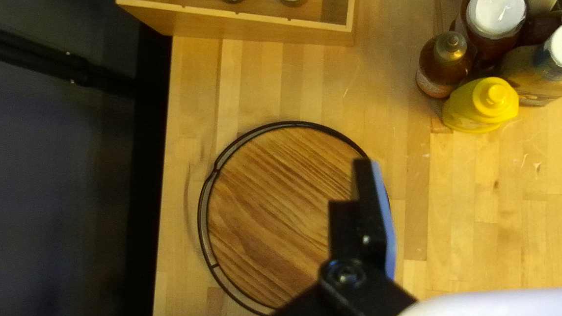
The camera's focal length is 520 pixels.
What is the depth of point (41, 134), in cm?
69.5
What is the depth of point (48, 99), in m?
0.708
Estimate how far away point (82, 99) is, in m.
0.778
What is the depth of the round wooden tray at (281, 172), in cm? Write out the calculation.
Actual size ≈ 24.2 cm
Opposite edges: (233, 298), (305, 121)
Apparent size = √((305 - 233)² + (298 - 121)²) = 191 px
Distance = focal length × actual size / apparent size = 520 × 24.2 / 191 = 65.9 cm
